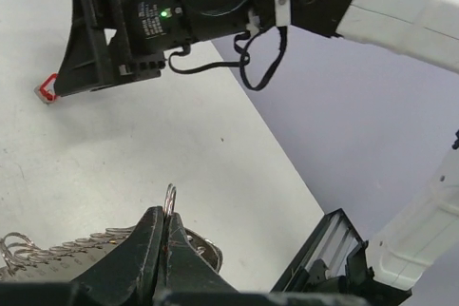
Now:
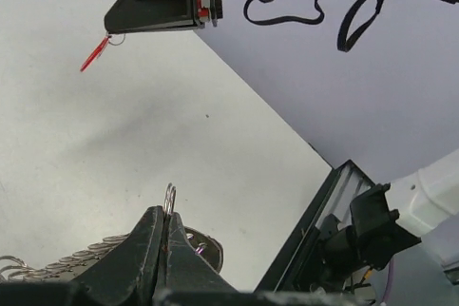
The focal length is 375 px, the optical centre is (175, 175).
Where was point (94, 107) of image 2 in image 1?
[120, 109]
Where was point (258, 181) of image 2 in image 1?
[260, 215]
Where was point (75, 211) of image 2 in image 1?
[90, 213]
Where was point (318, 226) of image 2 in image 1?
[308, 269]
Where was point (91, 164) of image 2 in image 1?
[111, 167]
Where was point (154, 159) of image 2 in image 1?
[169, 173]
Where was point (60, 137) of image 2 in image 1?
[84, 133]
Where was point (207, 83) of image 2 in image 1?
[224, 107]
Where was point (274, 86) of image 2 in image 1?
[283, 123]
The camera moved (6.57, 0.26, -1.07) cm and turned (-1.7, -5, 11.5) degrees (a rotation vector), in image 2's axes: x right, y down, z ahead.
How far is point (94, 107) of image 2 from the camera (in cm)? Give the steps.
Match in image 1: (120, 109)
Lens distortion: small
With the camera's turn undone = (120, 109) rotated by (1.7, 5, -11.5) degrees = (140, 107)
Shift in x = 140 − 94 = 46 px
Pixels from centre = 140 − 175 = -35 px
Depth = (focal length × move right − pixels from centre × move ahead) ÷ shift = (375 × 6.57 − (-35) × (-1.07)) ÷ 46 = (2463.75 − 37.45) ÷ 46 = 2426.3 ÷ 46 = 52.7 cm
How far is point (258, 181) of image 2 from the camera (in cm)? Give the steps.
Match in image 1: (260, 215)
Lens distortion: small
With the camera's turn undone = (260, 215) rotated by (1.7, 5, -11.5) degrees = (300, 183)
Shift in x = 300 − 258 = 42 px
Pixels from centre = 300 − 175 = 125 px
Depth = (focal length × move right − pixels from centre × move ahead) ÷ shift = (375 × 6.57 − 125 × (-1.07)) ÷ 42 = (2463.75 − (-133.75)) ÷ 42 = 2597.5 ÷ 42 = 61.8 cm
